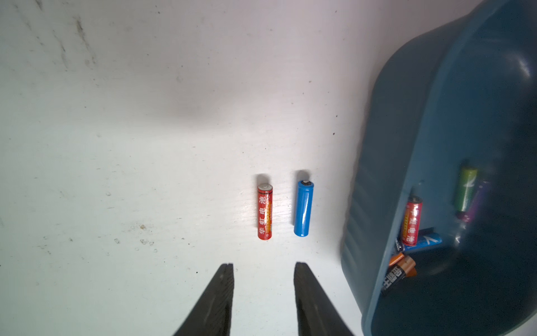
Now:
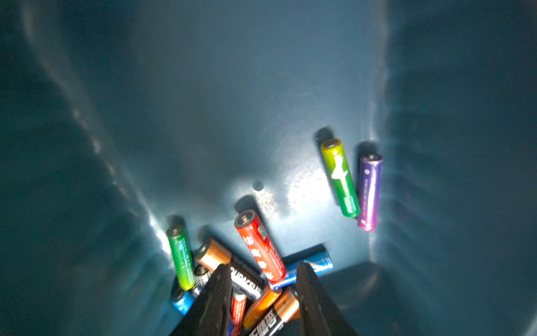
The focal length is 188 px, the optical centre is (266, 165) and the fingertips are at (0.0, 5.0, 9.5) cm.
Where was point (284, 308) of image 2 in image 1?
[407, 265]
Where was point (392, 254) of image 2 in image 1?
[471, 242]
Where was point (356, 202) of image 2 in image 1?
[469, 203]
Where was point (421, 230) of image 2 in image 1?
[498, 227]
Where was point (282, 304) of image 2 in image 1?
[404, 263]
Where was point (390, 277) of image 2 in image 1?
[465, 258]
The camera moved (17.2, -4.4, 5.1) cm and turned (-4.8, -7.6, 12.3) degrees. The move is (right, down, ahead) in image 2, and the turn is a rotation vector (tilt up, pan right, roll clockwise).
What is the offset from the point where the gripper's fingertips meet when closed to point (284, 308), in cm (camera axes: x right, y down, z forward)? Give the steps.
Match in image 1: (407, 265)
Lens distortion: small
Without the rotation = (407, 265) rotated by (4.8, 7.6, -12.3) degrees = (463, 219)
Disparity in x = 463 − 284 = 179 px
Pixels from centre = 463 − 266 = 197 px
Depth = (focal length × move right − pixels from centre × move ahead) ÷ disparity = (188 × 17.2 − 197 × 5.1) ÷ 179 = (3233.6 − 1004.7) ÷ 179 = 2228.9 ÷ 179 = 12.5 cm
Right of the camera ≈ 1.2 cm
Down from the camera ≈ 8.9 cm
From the fingertips = (right, down, depth) − fingertips = (1.2, 8.9, 12.5) − (0.0, 5.0, 9.5) = (1.2, 3.9, 3.0) cm
If I closed now, would that point be between the fingertips? no
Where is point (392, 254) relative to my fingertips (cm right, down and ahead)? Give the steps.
Match in image 1: (471, 242)
Lens distortion: small
Without the rotation = (471, 242) rotated by (4.8, 7.6, -12.3) degrees = (542, 182)
Disparity in x = 542 − 392 = 150 px
Pixels from centre = 542 − 266 = 276 px
Depth = (focal length × move right − pixels from centre × move ahead) ÷ disparity = (188 × 17.2 − 276 × 5.1) ÷ 150 = (3233.6 − 1407.6) ÷ 150 = 1826 ÷ 150 = 12.2 cm
Right of the camera ≈ 8.2 cm
Down from the camera ≈ 5.4 cm
From the fingertips = (right, down, depth) − fingertips = (8.2, 5.4, 12.2) − (0.0, 5.0, 9.5) = (8.2, 0.4, 2.7) cm
If I closed now, would that point be between the fingertips? no
